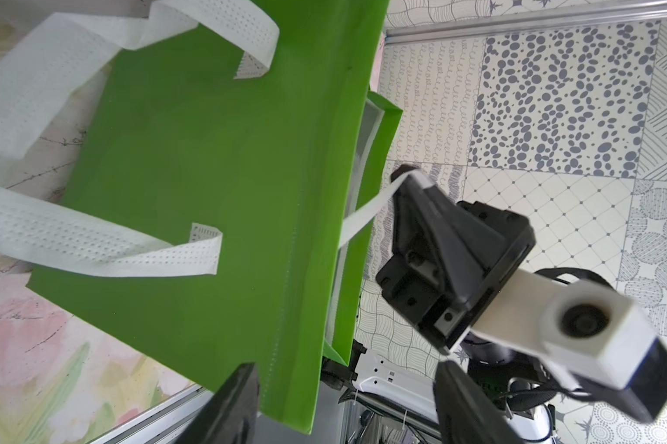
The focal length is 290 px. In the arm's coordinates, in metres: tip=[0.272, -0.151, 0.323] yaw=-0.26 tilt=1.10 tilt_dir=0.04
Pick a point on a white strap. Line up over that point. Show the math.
White strap: pixel (43, 233)
Spot straight below the gripper: (10, 243)
Error right in the picture ≈ -0.028 m, after correcting for the viewing angle (in raw pixels, the point is right of the landing spot)
Error up in the picture ≈ 0.036 m
Picture right, in the arm's axes = (cos(yaw), sin(yaw)) = (cos(-0.26), sin(-0.26)) = (0.966, -0.257)
Picture up, in the arm's axes = (-sin(yaw), cos(yaw)) = (0.257, 0.966)
Move = error right × picture right + error up × picture up = -0.028 × (0.966, -0.257) + 0.036 × (0.257, 0.966) = (-0.018, 0.042) m
Target = tip + move = (0.272, -0.151) + (-0.018, 0.042) = (0.254, -0.109) m
Distance to move = √((-0.018)² + 0.042²) = 0.046 m
Lined up before the move (within 0.02 m)? 0.046 ≥ 0.02, so no
